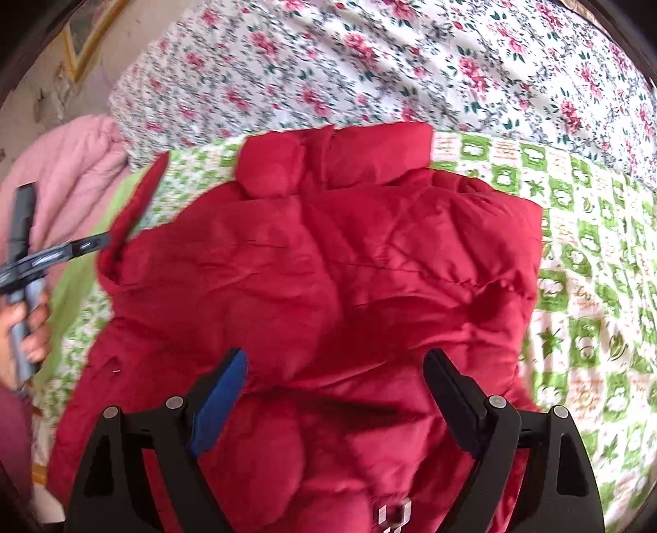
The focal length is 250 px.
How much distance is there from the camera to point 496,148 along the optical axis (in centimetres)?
22.0

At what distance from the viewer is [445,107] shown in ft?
0.754

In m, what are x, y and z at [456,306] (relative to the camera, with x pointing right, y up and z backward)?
(0.077, -0.016, -0.144)

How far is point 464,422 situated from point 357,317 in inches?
4.08

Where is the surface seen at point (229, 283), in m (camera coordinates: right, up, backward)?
(-0.080, -0.002, -0.184)

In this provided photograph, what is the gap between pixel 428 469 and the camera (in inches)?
3.73

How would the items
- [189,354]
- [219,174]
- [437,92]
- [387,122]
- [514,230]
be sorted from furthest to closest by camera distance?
[219,174] → [387,122] → [437,92] → [189,354] → [514,230]

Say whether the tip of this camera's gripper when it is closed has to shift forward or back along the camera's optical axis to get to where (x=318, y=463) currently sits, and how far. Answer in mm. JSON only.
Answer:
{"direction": "back", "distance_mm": 21}

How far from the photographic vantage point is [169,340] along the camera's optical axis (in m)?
0.185

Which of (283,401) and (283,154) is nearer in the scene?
(283,401)

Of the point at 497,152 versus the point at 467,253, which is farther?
the point at 497,152

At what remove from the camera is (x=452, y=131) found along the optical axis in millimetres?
251

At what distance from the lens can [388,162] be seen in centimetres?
22.0

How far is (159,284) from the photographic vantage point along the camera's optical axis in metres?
0.208

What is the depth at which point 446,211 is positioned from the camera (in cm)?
15.6

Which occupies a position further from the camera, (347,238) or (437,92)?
(437,92)

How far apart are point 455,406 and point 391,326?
0.076 metres

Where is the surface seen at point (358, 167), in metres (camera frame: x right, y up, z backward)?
(0.026, 0.111, -0.229)

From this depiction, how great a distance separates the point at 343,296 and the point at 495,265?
0.106m

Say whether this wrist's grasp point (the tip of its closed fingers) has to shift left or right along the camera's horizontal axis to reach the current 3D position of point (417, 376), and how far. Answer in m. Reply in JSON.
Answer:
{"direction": "right", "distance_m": 0.043}

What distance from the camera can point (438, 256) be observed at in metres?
0.154

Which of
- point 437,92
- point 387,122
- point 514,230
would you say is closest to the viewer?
point 514,230

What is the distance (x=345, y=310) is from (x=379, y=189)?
0.321ft

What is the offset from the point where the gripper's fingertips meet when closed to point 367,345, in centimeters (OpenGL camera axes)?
(2.0, -0.2, -1.5)

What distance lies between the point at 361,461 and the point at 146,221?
571mm

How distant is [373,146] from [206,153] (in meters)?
0.359

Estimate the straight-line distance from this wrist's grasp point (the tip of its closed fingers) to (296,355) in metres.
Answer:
0.034
